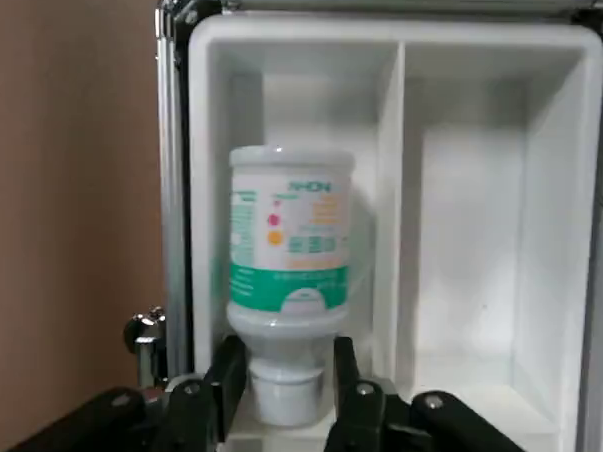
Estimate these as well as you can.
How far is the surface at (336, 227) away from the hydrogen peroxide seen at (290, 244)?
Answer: 1.6 cm
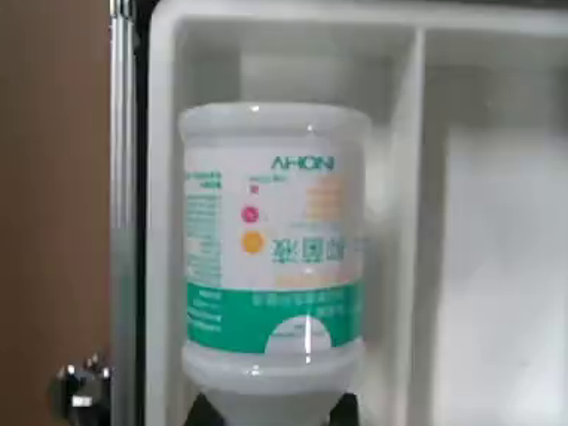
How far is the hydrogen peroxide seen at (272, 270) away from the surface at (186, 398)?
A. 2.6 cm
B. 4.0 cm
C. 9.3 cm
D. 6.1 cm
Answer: D
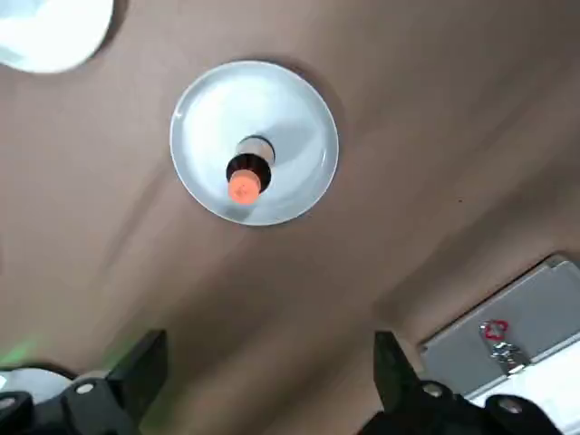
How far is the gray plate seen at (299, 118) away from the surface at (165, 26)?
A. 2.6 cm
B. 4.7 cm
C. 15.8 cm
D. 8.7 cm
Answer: C
